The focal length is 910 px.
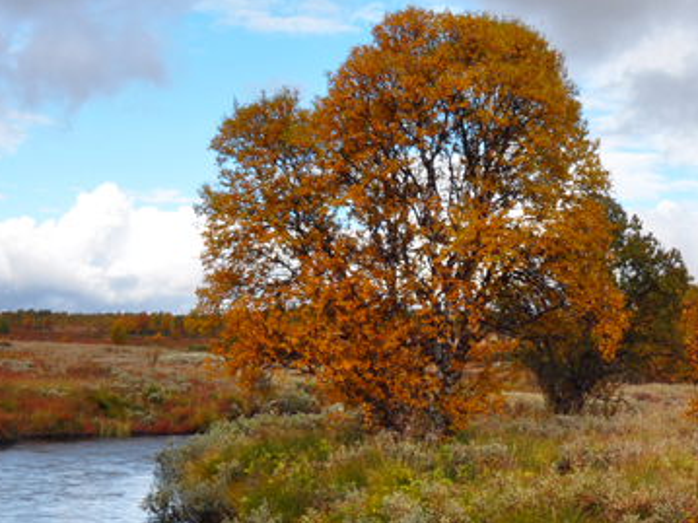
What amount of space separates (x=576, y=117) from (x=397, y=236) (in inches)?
191

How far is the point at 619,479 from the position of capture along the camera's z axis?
12.2 metres

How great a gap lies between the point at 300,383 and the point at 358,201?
19.4 metres

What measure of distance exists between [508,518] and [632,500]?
180cm

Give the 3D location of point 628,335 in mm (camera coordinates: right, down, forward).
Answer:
(7773, 2039, 24281)

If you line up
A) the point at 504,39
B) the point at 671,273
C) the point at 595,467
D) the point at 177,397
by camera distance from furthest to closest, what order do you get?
the point at 177,397 > the point at 671,273 > the point at 504,39 > the point at 595,467

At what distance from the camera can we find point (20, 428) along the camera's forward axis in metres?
36.3

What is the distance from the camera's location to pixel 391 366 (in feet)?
64.2

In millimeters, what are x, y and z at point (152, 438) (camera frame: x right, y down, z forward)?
(-7668, 7213, 38171)

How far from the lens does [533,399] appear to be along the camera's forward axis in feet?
121

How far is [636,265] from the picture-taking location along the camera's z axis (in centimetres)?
2430

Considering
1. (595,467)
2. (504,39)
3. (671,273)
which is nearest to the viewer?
(595,467)

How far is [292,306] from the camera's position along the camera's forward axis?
68.6 feet

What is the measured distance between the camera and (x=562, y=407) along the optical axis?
25.9m

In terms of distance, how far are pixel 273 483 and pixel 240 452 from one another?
3603 mm

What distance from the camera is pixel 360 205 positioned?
65.7 ft

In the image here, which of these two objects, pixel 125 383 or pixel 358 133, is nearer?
pixel 358 133

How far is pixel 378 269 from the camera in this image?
2027 cm

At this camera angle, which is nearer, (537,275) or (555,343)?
(537,275)

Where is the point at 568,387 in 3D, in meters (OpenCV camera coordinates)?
(6.41, 3.68, 25.67)

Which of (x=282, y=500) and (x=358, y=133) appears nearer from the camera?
(x=282, y=500)

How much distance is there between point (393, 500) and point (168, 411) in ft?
93.7

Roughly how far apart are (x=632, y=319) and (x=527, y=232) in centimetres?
701
